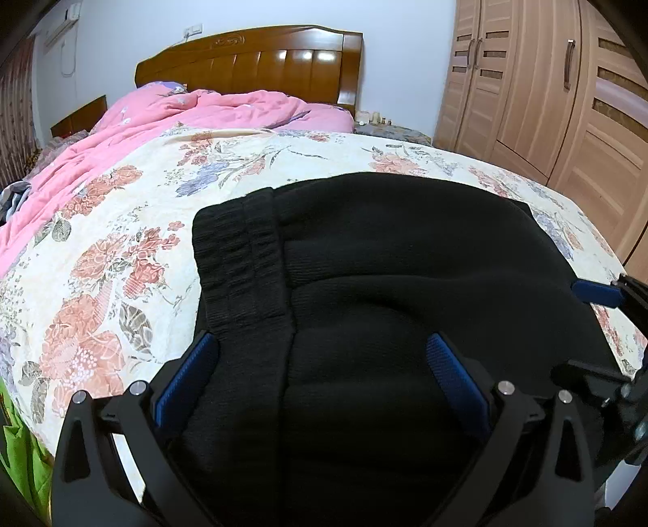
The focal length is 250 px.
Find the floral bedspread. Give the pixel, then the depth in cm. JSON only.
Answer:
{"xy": [122, 251], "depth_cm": 18.1}

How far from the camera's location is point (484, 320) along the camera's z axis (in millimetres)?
103

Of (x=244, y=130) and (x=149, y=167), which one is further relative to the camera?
(x=244, y=130)

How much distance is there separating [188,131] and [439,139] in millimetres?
1582

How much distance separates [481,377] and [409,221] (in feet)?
0.277

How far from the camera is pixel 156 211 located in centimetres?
23.3

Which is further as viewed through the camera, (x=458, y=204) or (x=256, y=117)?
(x=256, y=117)

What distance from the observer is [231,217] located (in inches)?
4.53

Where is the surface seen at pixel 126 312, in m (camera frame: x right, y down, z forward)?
(-0.142, 0.033, 0.138)

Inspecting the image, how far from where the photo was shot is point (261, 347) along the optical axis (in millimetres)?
91

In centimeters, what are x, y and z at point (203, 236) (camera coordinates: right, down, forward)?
(-5.9, -1.5, 11.2)

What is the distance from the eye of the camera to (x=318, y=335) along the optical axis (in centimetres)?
9.2

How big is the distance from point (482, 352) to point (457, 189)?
0.105 m

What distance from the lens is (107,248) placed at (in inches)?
7.17

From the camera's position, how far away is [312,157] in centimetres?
33.6

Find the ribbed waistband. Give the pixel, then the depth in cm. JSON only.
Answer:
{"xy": [239, 260], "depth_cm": 10.8}

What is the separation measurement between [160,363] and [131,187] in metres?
0.288

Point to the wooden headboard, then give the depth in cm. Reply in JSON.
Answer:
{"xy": [251, 61], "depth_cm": 115.5}

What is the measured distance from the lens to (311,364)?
8.4cm

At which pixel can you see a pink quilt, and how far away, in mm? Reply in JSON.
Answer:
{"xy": [162, 118], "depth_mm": 805}

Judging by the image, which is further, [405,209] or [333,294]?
[405,209]
